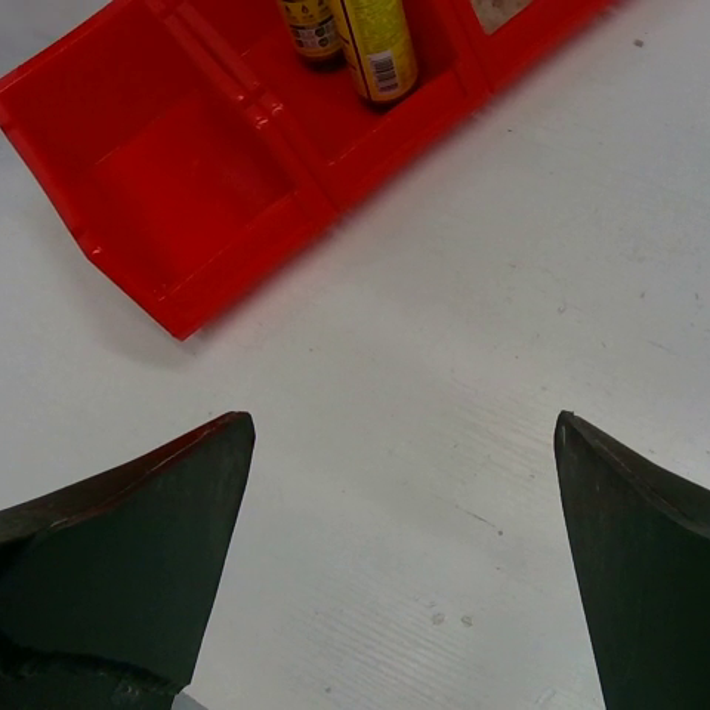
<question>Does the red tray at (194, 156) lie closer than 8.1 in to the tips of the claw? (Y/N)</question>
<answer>N</answer>
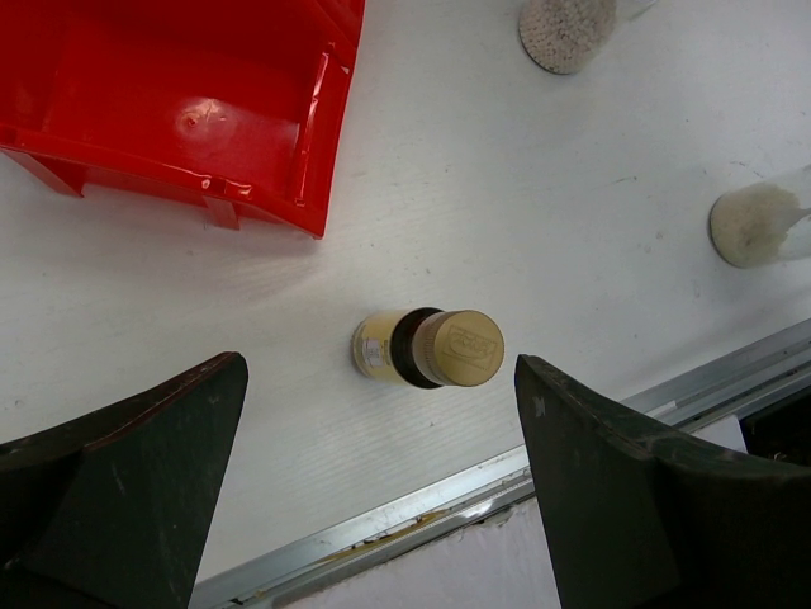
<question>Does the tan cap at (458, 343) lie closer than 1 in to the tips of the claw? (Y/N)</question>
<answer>N</answer>
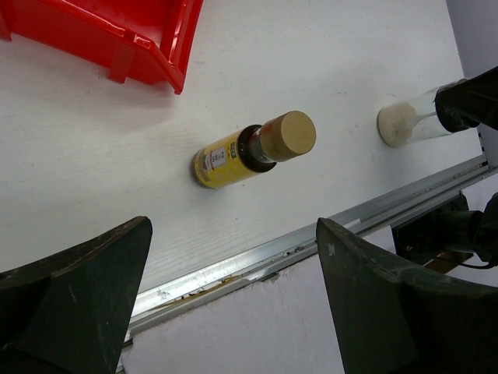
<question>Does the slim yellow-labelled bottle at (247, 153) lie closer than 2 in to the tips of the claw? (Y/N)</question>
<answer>N</answer>
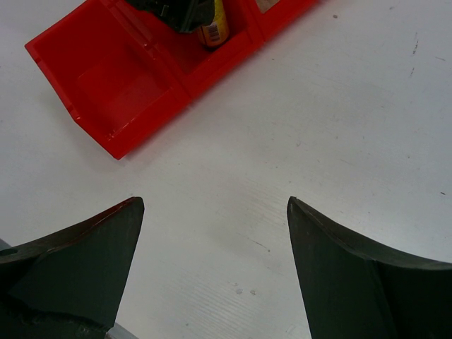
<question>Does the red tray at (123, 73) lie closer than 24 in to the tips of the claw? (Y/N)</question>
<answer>Y</answer>
